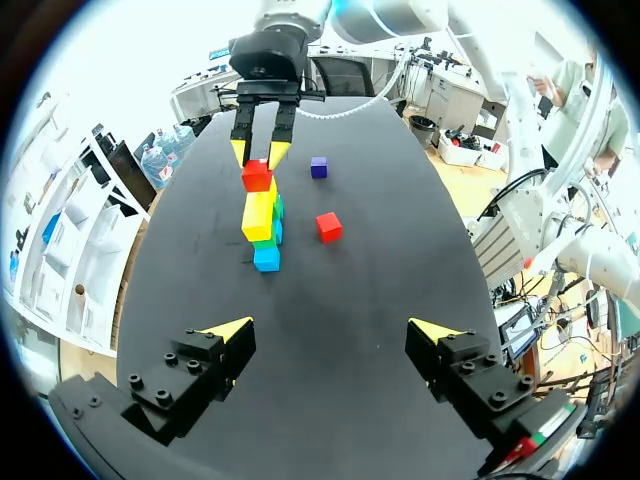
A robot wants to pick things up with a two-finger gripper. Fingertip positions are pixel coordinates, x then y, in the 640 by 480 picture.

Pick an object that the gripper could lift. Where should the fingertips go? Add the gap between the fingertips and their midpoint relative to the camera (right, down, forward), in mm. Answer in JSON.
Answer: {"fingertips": [[312, 236], [343, 225]], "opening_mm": 52, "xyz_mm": [-2, -21, 327]}

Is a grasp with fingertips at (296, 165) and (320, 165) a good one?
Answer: No

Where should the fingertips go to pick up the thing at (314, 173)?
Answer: [[307, 171], [332, 170]]

